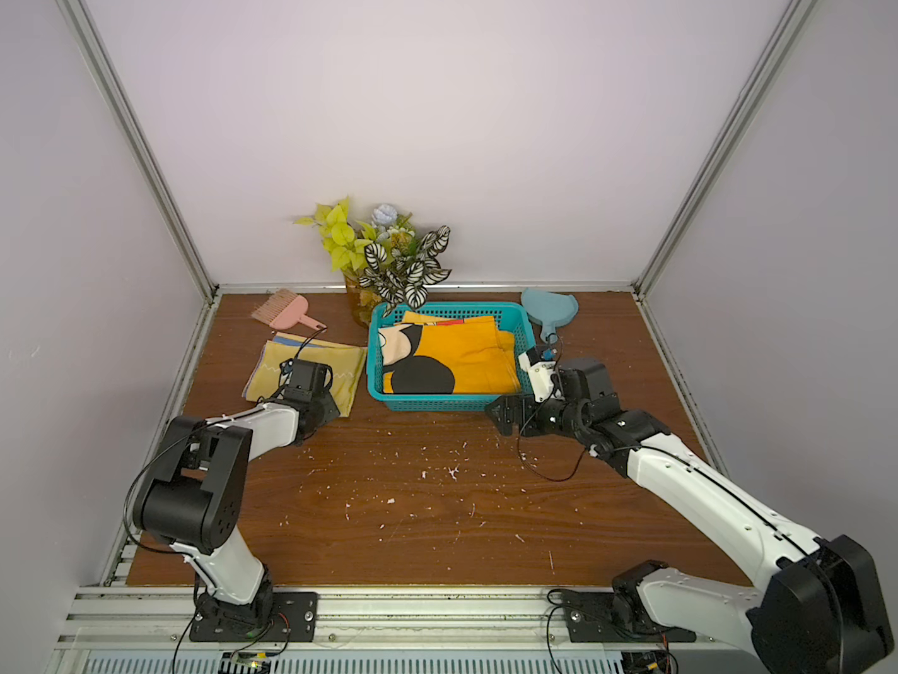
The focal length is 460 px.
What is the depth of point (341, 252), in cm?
94.2
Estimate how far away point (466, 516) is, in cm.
85.5
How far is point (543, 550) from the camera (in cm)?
81.7
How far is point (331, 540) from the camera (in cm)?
83.5
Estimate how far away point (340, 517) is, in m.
0.858
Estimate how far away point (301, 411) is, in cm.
71.0
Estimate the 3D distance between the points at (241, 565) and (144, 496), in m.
0.198
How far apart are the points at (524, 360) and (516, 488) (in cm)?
27.9
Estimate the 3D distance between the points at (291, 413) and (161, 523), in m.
0.239
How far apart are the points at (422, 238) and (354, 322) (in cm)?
30.8
